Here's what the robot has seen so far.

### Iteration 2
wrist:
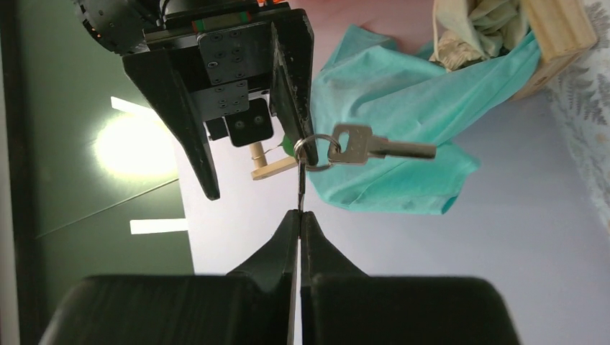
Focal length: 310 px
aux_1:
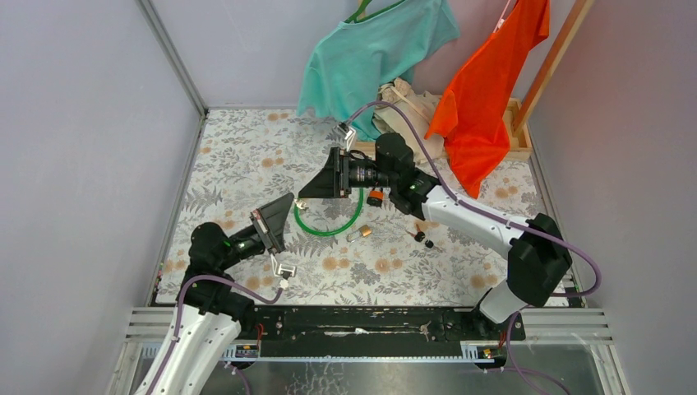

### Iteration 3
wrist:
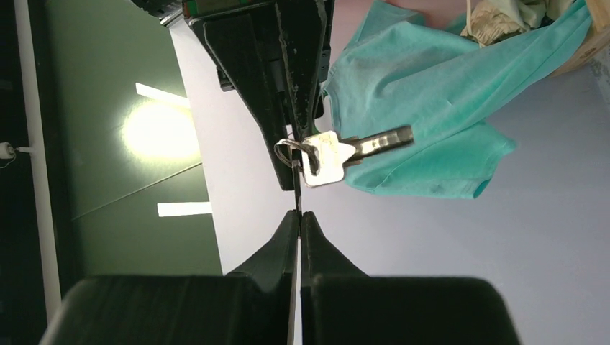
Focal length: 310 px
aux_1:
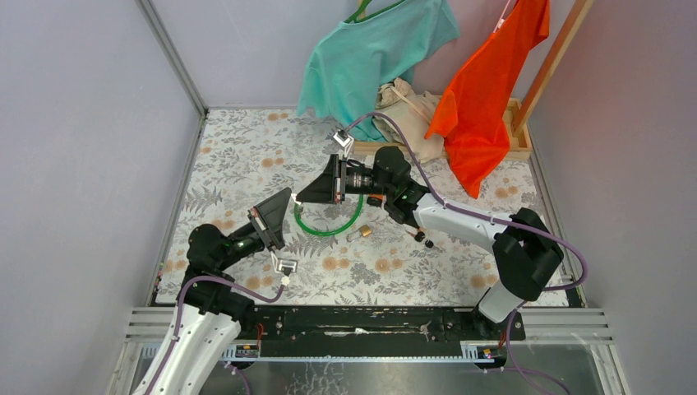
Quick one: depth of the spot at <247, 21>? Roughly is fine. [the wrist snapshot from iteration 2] I'd estimate 16 centimetres.
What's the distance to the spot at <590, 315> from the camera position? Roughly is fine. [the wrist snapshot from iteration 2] I'd say 53 centimetres.
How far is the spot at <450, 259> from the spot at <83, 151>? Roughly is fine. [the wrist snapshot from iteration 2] approx 178 centimetres
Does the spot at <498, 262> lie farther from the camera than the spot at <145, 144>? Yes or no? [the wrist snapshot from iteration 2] no
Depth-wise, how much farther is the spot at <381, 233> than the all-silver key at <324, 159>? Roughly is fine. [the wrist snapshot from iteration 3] About 57 centimetres further away.
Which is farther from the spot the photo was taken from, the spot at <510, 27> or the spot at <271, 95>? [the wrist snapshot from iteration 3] The spot at <510, 27>, I'd say.
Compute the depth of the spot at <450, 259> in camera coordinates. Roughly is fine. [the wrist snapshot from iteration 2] 62 centimetres.
